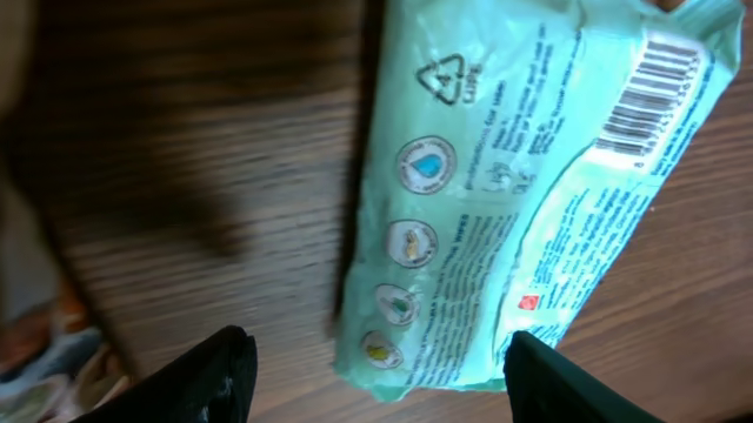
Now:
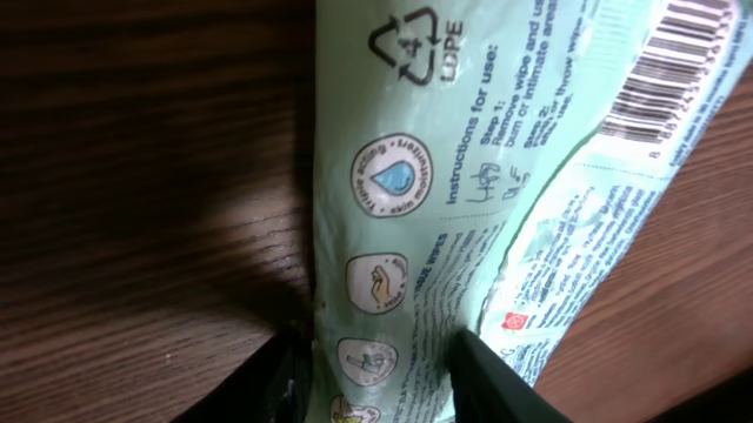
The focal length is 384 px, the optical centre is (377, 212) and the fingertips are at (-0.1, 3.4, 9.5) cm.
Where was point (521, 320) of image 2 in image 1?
[534, 300]
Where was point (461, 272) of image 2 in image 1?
[483, 254]
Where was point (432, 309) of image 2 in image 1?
[456, 282]
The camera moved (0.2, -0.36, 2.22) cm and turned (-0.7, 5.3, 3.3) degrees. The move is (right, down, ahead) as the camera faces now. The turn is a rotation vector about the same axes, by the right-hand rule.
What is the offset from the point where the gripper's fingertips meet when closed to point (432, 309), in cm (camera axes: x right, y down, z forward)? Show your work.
Same point in image 1: (456, 282)
Lens distortion: small
Corrected for the turn = (456, 282) rotated by (0.7, -5.3, -3.3) degrees = (423, 273)
Shift in y = 273 - 309 = -36 px
Pixels from centre = 273 - 212 = 61 px
Depth = (focal length * move down - pixels from centre * move ahead) / shift = (384 * (-0.36) - 61 * 2.22) / (-36) = (-138.24 - 135.42) / (-36) = -273.66 / (-36) = 7.6 cm
Right of the camera = (x - centre x) * depth / focal length = (432 - 377) * 7.6 / 384 = 1.1 cm
Down from the camera = (y - centre y) * depth / focal length = (309 - 212) * 7.6 / 384 = 1.9 cm
From the fingertips = (right, down, depth) - fingertips = (1.1, 1.9, 7.6) - (-0.1, 3.4, 9.5) = (1.2, -1.5, -1.9) cm
Between the fingers? no
